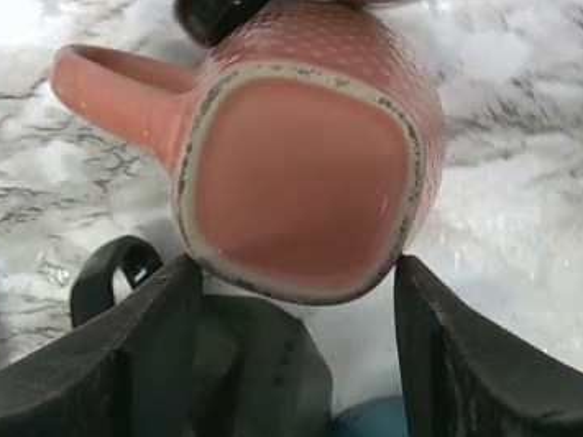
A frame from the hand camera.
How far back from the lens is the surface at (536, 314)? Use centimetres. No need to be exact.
approximately 25 centimetres
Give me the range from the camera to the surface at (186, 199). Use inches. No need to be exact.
approximately 6 inches
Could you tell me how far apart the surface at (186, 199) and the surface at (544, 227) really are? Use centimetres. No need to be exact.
approximately 15 centimetres
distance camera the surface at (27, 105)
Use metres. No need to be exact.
approximately 0.24 metres
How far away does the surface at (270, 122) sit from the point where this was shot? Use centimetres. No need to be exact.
approximately 13 centimetres
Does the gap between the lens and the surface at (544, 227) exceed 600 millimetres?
nope
